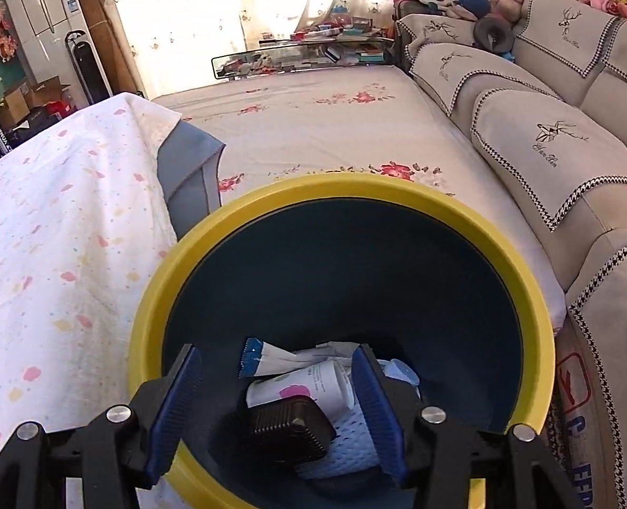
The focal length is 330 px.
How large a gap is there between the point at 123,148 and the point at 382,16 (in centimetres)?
265.8

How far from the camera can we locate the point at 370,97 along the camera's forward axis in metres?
1.563

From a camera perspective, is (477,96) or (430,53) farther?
(430,53)

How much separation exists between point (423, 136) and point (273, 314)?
1212mm

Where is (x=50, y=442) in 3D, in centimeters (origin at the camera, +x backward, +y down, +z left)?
(-5.5, 5.1, 7.0)

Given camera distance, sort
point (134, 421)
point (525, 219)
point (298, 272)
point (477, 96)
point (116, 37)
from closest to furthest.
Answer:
point (134, 421), point (298, 272), point (525, 219), point (477, 96), point (116, 37)

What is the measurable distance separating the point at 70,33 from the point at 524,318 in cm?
264.1

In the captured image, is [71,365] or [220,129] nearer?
[71,365]

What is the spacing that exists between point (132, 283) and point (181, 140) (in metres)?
0.218

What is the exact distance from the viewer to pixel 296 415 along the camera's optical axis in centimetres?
24.3

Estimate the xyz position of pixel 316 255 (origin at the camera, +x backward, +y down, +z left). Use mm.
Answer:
(-268, 1, -2)

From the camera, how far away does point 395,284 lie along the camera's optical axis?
27.7cm

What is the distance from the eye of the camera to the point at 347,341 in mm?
361

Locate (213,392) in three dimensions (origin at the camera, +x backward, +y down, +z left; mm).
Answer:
(-228, 108, 76)

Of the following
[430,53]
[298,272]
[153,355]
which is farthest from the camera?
[430,53]

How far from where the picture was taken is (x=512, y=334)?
0.542 ft

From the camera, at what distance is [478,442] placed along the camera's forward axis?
0.069 m

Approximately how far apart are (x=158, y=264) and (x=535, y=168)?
0.949 meters

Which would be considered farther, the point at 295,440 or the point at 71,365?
the point at 295,440

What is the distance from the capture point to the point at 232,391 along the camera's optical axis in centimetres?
26.0

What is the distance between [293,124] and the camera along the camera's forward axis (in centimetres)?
140.2

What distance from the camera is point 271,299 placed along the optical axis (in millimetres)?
280

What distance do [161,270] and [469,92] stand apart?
132.7cm
